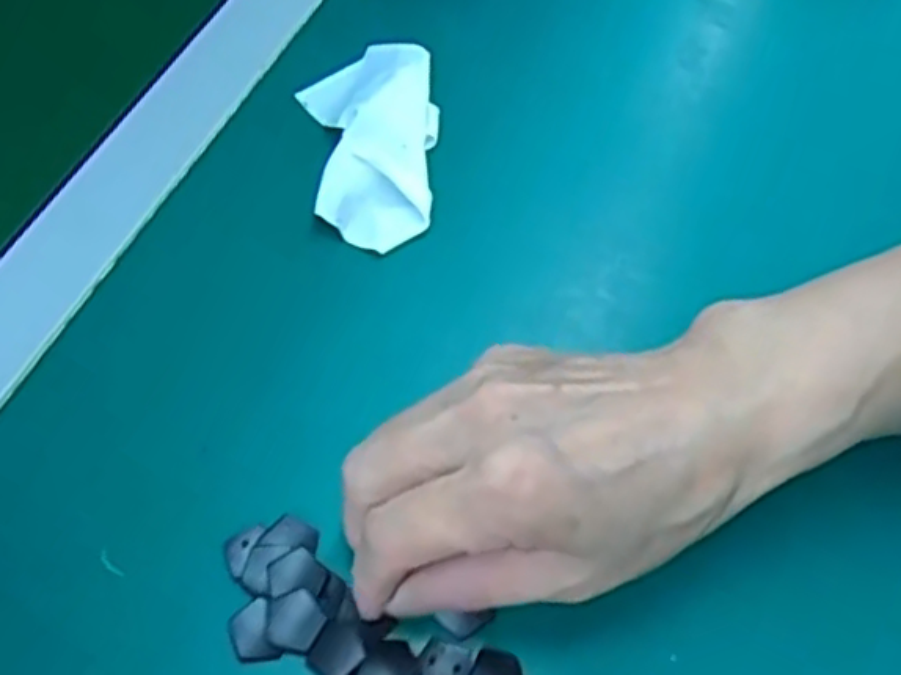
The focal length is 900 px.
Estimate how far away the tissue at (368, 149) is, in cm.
38.1
